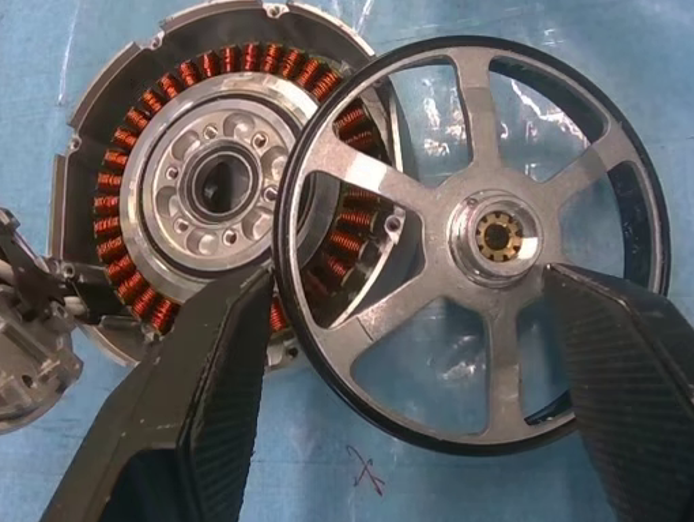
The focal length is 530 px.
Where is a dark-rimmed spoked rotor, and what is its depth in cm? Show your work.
Location: (491, 225)
Edge pixels: (351, 403), (578, 73)
Span in pixels = √((578 - 351)² + (403 - 73)²) = 401 px
Real span ≈ 8.2 cm
Depth = focal length × real span / span in pixels = 530 × 8.2 / 401 = 10.8 cm
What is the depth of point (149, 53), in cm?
14.0
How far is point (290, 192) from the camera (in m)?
0.107
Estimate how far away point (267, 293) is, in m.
0.103
